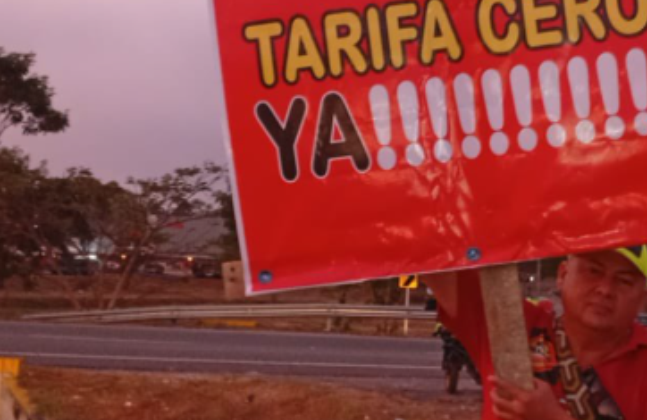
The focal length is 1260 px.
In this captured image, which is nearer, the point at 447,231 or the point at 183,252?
the point at 447,231

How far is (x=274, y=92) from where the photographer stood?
10.6ft

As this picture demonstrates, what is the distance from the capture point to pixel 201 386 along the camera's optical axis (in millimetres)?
16949

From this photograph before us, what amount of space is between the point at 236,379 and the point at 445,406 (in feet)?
11.4

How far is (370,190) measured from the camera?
3.20m

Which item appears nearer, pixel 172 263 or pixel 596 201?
pixel 596 201

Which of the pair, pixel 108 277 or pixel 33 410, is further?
pixel 108 277

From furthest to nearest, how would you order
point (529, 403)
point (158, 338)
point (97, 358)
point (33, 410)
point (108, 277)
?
point (108, 277), point (158, 338), point (97, 358), point (33, 410), point (529, 403)

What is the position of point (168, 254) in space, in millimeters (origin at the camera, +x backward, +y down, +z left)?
(-53247, 1847, 6444)

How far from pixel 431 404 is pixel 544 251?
12.2 metres

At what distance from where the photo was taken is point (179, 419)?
15.8m

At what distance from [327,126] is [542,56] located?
571mm

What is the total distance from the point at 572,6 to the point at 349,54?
574 mm

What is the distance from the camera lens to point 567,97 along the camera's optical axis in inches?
121

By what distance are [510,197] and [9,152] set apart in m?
41.6

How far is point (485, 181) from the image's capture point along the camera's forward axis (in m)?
3.13

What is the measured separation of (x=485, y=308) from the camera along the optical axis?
310 cm

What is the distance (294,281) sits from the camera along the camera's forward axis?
321 cm

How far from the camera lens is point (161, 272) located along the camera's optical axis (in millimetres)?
57195

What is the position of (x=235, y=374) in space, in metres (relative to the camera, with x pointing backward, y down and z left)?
(-18.37, 2.36, 1.26)

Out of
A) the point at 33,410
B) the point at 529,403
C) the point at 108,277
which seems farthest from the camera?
the point at 108,277

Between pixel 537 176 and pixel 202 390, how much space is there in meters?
14.0

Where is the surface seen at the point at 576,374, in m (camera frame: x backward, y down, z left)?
(-3.05, 0.40, -0.62)
